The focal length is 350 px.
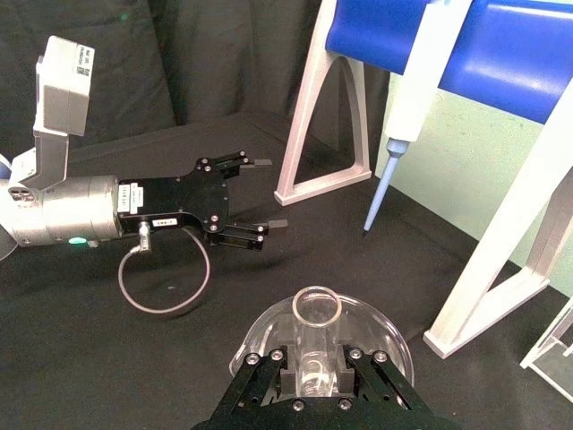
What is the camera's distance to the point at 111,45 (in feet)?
1.92

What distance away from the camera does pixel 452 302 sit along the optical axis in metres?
0.30

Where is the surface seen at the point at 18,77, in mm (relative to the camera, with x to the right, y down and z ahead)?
(-424, -219, 554)

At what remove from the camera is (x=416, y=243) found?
449 millimetres

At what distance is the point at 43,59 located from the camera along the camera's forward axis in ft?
0.64

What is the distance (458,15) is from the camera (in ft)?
0.85

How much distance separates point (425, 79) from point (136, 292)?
13.75 inches

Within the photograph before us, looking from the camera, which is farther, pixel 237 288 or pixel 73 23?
pixel 73 23

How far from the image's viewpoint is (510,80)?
24.9 centimetres

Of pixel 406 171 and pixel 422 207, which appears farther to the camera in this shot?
pixel 406 171

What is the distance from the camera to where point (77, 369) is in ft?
1.02

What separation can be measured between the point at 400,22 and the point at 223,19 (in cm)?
44.7

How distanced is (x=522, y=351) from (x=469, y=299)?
0.10 m

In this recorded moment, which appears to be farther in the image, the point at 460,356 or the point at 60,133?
the point at 460,356

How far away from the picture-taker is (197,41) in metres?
0.66

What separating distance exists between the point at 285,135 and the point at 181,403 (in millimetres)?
515

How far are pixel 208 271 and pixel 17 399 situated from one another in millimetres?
186

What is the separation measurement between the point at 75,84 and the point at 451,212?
80.9 centimetres

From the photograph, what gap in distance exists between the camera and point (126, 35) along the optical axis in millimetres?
588

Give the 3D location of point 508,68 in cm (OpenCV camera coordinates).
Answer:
(15.8, -10.5, 24.9)

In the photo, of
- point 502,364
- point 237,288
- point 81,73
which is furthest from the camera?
point 237,288

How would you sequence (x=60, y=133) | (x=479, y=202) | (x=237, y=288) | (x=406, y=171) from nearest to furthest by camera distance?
(x=60, y=133) < (x=237, y=288) < (x=479, y=202) < (x=406, y=171)

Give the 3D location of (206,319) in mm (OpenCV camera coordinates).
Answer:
(-80, 105, 355)
